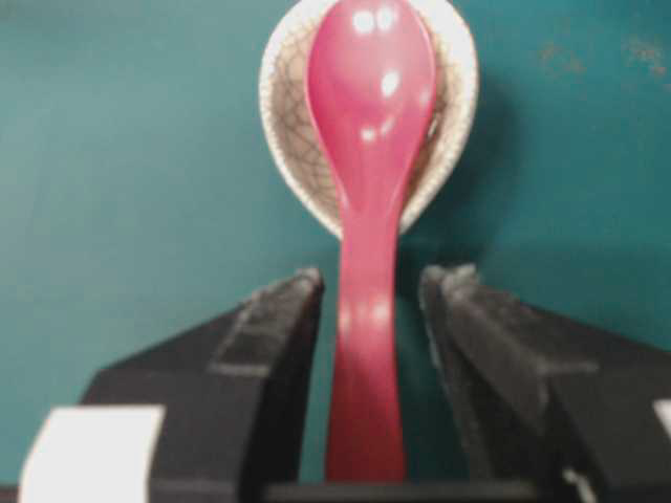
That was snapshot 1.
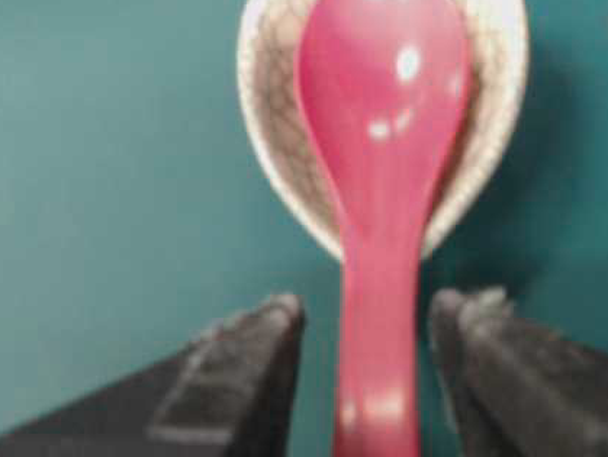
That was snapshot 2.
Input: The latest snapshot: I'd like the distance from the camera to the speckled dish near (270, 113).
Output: 207 millimeters.
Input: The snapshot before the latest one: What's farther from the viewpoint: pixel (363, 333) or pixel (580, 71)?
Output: Pixel (580, 71).
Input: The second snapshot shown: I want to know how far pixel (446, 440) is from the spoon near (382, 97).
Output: 74 millimeters.
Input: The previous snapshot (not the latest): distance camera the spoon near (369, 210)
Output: 181 millimeters.
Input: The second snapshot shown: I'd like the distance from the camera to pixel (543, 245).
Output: 208 millimeters.
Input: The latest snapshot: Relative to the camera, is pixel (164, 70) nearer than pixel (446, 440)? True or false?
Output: False.
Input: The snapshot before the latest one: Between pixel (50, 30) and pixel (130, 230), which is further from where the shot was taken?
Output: Pixel (50, 30).
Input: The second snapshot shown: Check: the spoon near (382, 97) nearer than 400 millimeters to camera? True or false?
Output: True.
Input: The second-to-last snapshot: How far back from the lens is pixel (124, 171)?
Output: 221 millimeters.
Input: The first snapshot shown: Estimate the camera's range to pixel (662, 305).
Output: 184 millimeters.
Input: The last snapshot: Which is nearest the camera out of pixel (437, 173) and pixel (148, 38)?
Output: Pixel (437, 173).
